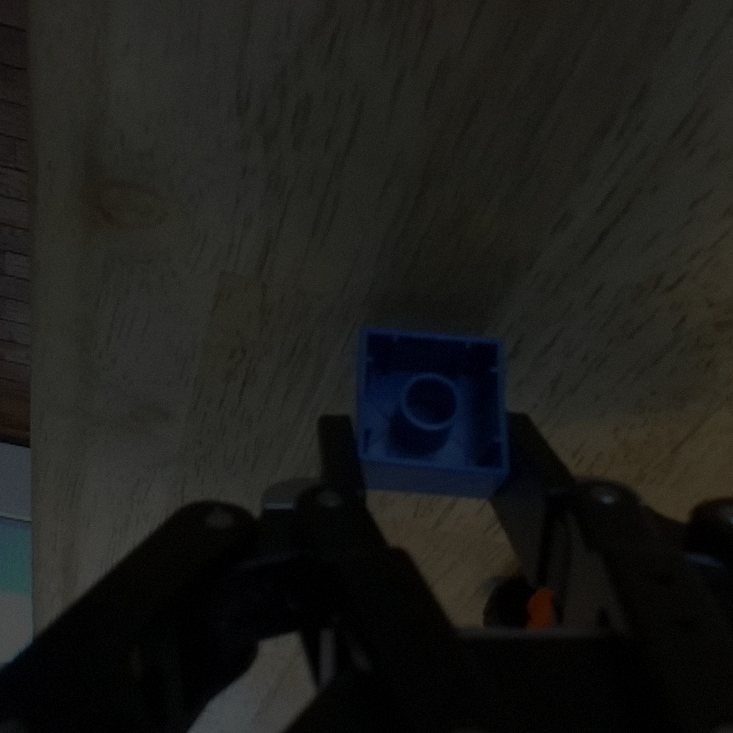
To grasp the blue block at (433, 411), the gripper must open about 1.2 inches.
